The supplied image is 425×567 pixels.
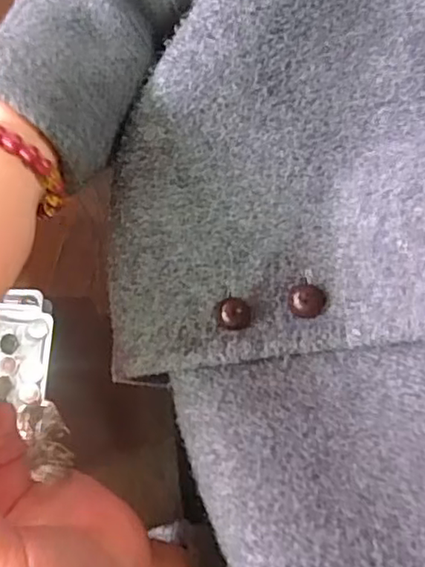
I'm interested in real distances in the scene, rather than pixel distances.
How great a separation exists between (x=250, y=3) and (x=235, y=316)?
12.8 centimetres

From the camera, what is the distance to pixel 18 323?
12.86 inches

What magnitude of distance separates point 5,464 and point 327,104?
0.211m

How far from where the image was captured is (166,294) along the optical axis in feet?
0.853

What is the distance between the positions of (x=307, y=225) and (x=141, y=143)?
0.272 feet

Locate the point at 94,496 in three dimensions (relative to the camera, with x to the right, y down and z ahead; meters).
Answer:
(-0.054, 0.093, 0.269)

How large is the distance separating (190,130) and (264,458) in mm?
138

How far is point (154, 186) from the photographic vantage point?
0.875 feet

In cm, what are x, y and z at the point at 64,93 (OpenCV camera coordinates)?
(-6.3, -8.1, 23.1)

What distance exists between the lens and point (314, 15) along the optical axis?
0.217 meters

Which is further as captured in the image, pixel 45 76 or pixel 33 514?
pixel 33 514

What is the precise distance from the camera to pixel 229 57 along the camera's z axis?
23.0 centimetres

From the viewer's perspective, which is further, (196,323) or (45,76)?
(196,323)

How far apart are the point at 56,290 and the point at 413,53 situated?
0.252m

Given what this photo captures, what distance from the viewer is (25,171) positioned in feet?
0.748

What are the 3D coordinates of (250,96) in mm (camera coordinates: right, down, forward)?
(15, -80, 240)

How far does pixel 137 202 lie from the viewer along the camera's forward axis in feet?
0.881

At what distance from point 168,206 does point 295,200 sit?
2.23 inches

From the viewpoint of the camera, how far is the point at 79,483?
27.3 centimetres

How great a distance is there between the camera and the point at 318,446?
238 millimetres
